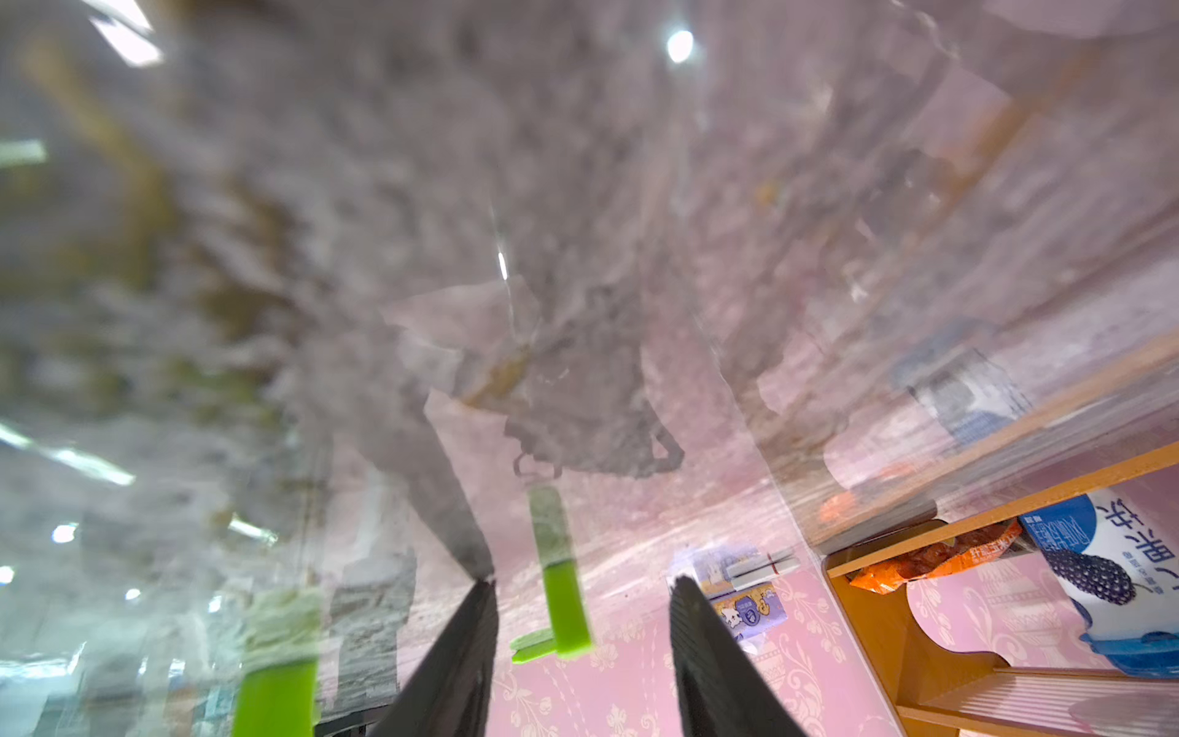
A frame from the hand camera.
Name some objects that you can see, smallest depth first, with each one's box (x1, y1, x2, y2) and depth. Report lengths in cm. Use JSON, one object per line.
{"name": "bright green plastic strip", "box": [543, 561, 593, 659], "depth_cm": 9.2}
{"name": "bright green plastic strip", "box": [232, 660, 317, 737], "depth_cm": 10.2}
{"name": "orange snack bag", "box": [850, 519, 1022, 594], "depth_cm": 40.9}

